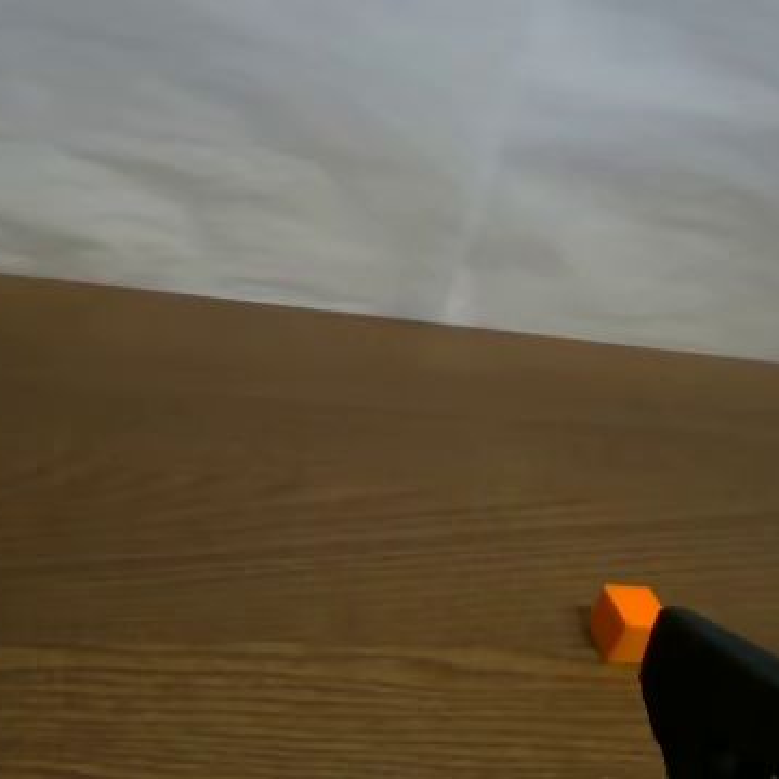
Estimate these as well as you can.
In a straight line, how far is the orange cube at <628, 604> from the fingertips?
0.299 meters
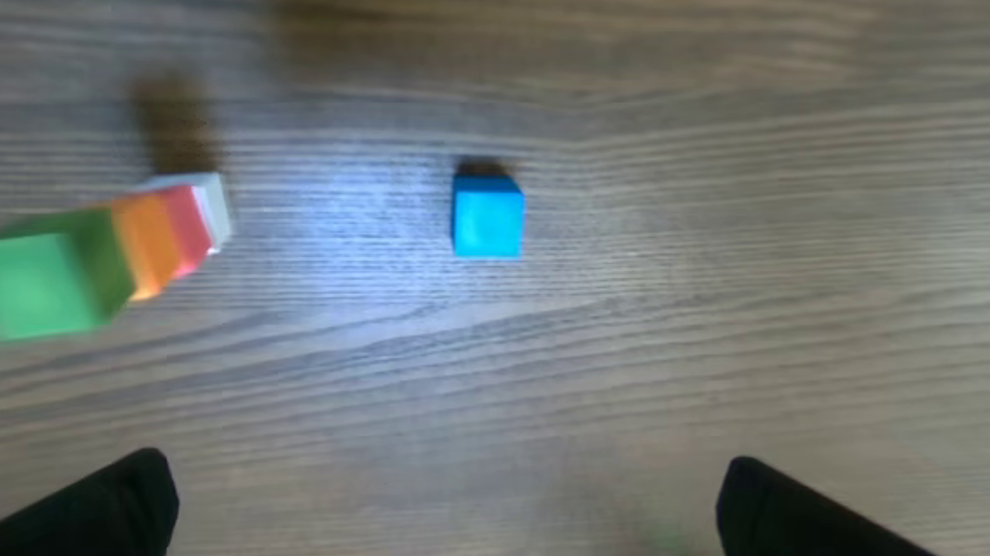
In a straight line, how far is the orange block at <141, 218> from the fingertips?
0.126 meters
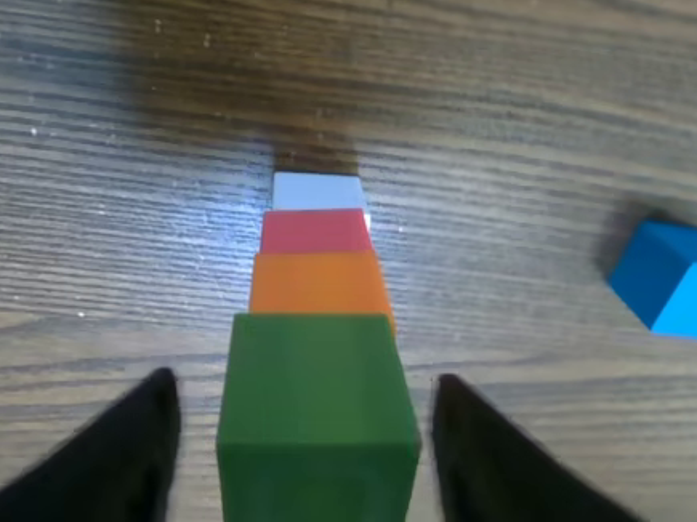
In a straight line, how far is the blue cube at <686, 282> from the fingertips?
0.122 meters
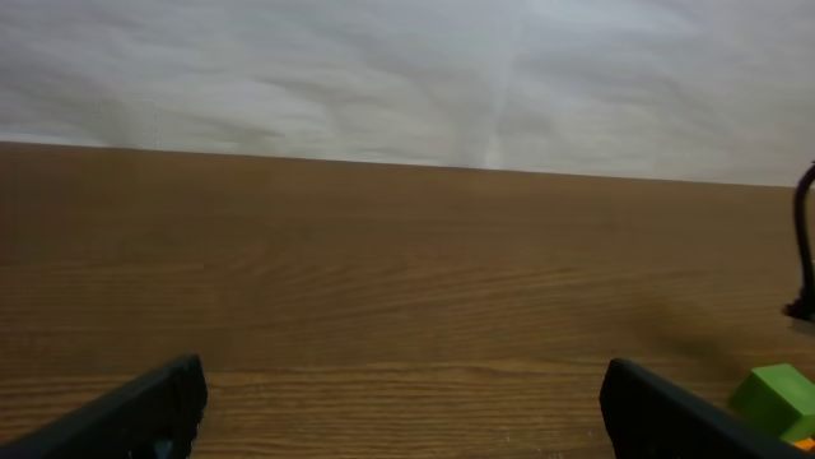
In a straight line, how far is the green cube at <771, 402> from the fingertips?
0.330 meters
